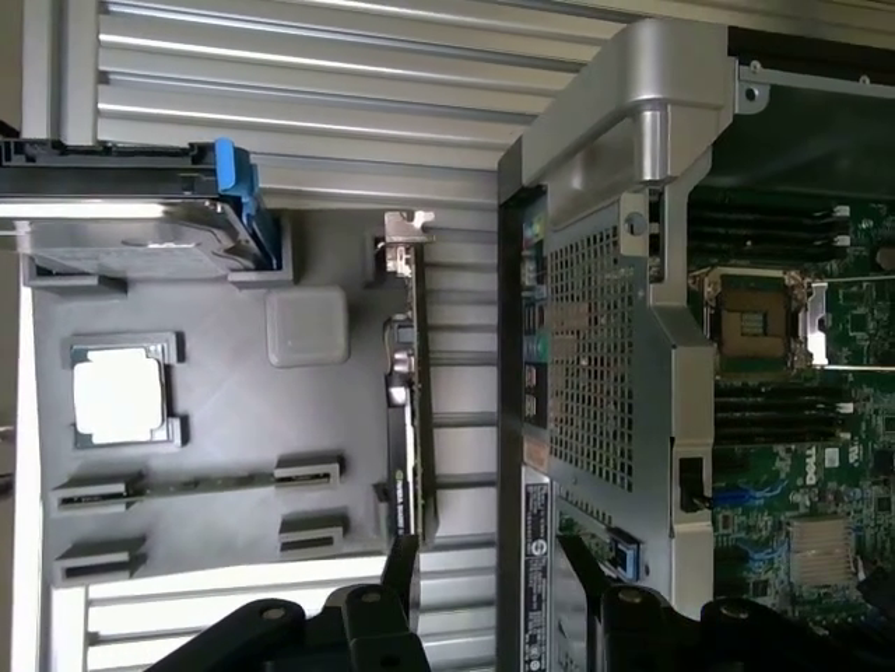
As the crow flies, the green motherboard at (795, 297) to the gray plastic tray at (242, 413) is 37.1 cm.
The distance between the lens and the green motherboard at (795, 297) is 37.6 cm.
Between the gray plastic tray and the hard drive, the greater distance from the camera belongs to the gray plastic tray.
